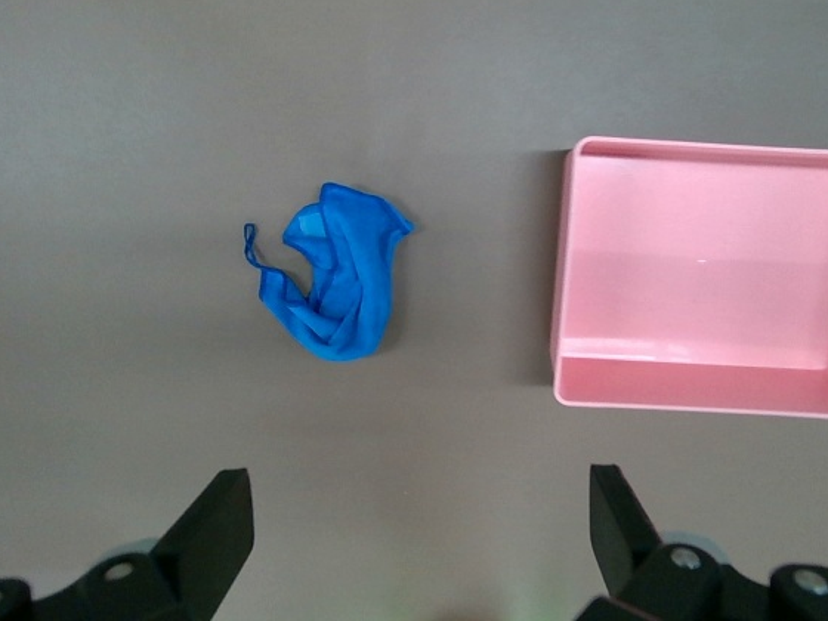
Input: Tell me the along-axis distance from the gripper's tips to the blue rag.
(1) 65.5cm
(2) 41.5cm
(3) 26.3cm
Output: 2
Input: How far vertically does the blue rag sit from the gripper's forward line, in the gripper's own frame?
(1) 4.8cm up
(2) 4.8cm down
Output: 1
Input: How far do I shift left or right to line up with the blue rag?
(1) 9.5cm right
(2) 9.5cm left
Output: 2
